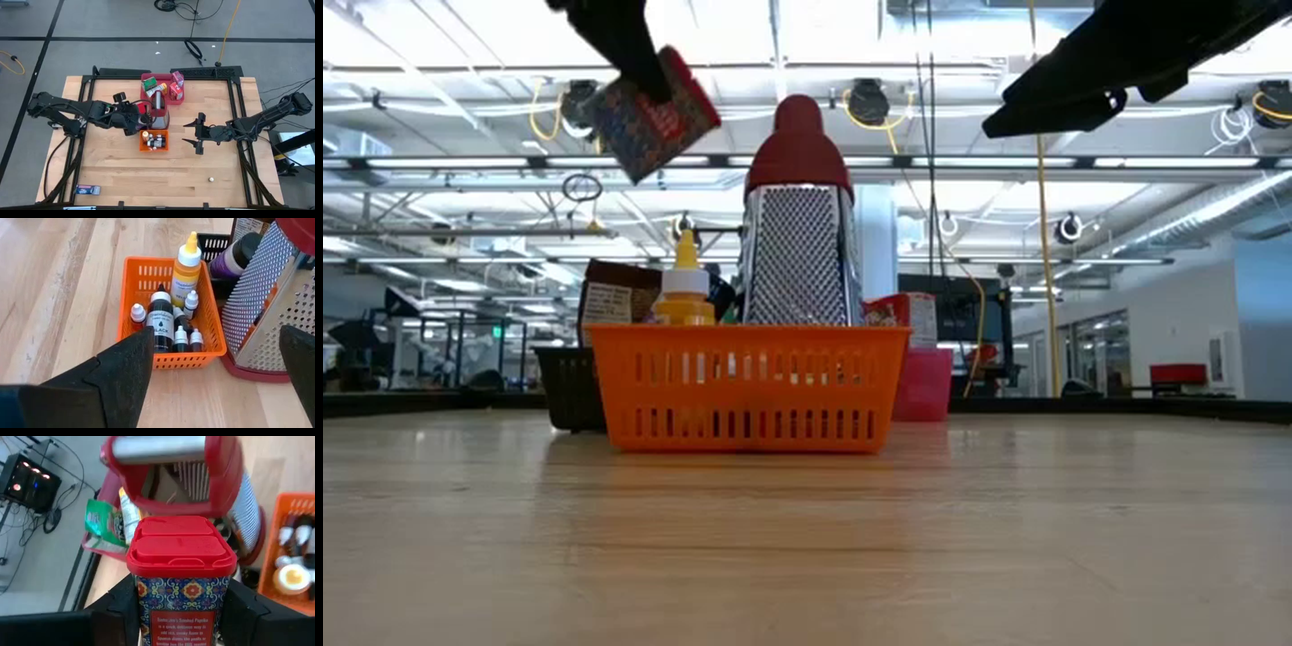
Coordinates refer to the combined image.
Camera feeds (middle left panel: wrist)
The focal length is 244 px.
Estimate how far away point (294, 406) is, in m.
0.287
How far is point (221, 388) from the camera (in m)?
0.286
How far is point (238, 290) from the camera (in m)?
0.285
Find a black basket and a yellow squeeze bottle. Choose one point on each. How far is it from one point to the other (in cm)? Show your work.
Black basket: at (213, 243), depth ≈ 41.2 cm
Yellow squeeze bottle: at (185, 266), depth ≈ 29.7 cm
Gap in the image plane ≈ 6.9 cm
Depth gap = 41.2 − 29.7 = 11.5 cm
Distance = √(gap in the image plane² + depth gap²) = √(6.9² + 11.5²) = 13.4 cm
